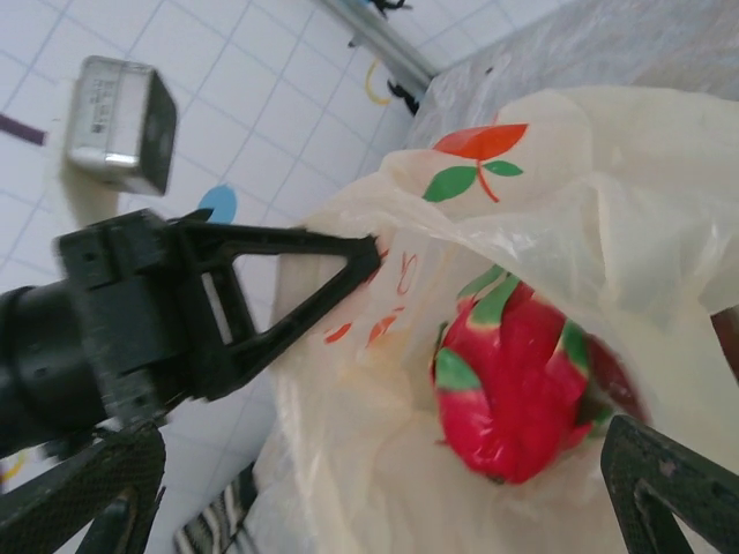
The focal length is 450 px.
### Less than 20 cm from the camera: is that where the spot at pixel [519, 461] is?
No.

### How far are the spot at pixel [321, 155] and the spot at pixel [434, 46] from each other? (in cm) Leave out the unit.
25.0

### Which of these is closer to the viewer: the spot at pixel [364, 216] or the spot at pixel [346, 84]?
spot at pixel [364, 216]

